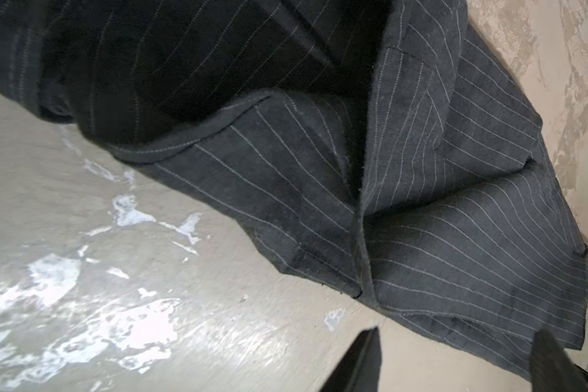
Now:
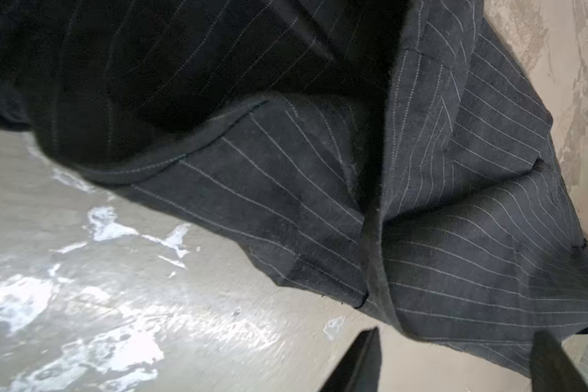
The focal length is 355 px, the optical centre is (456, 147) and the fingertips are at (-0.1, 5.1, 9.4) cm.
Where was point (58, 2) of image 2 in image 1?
[95, 14]
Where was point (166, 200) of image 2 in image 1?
[182, 179]
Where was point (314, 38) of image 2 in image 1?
[313, 44]
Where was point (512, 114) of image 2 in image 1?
[501, 115]
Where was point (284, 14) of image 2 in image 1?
[286, 23]
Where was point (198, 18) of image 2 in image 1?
[211, 26]
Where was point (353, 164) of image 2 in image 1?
[347, 156]
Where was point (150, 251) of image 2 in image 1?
[166, 237]
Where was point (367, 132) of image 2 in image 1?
[361, 128]
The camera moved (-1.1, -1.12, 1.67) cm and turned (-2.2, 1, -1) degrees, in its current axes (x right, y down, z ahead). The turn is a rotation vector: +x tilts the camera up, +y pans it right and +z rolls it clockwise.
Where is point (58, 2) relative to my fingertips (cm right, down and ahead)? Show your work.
In image 1: (95, 14)
Lens distortion: small
With the camera's turn undone = (95, 14) rotated by (2.2, -1, 1) degrees = (79, -11)
Shift in x = 79 − 58 = 21 px
Pixels from centre = 79 − 456 = -377 px
Depth = (focal length × move right − pixels from centre × move ahead) / shift = (355 × (-1.1) − (-377) × 1.67) / 21 = (-390.5 − (-629.59)) / 21 = 239.09 / 21 = 11.4 cm
Right of the camera ≈ -12.8 cm
Down from the camera ≈ -4.4 cm
From the fingertips = (right, down, depth) − fingertips = (-12.8, -4.4, 11.4) − (-0.1, 5.1, 9.4) = (-12.7, -9.5, 2.0) cm
If I closed now, would that point be between the fingertips? no
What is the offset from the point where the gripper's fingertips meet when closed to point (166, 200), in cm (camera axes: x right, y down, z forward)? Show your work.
In image 1: (182, 179)
Lens distortion: small
With the camera's turn undone = (182, 179) rotated by (2.2, -1, 1) degrees = (172, 161)
Shift in y = 161 − 200 = -39 px
Pixels from centre = 161 − 147 = 14 px
Depth = (focal length × move down − pixels from centre × move ahead) / shift = (355 × (-1.12) − 14 × 1.67) / (-39) = (-397.6 − 23.38) / (-39) = -420.98 / (-39) = 10.8 cm
Right of the camera = (x − centre x) × depth / focal length = (166 − 456) × 10.8 / 355 = -8.8 cm
Down from the camera = (y − centre y) × depth / focal length = (200 − 147) × 10.8 / 355 = 1.6 cm
From the fingertips = (right, down, depth) − fingertips = (-8.8, 1.6, 10.8) − (-0.1, 5.1, 9.4) = (-8.7, -3.5, 1.4) cm
If I closed now, would that point be between the fingertips? no
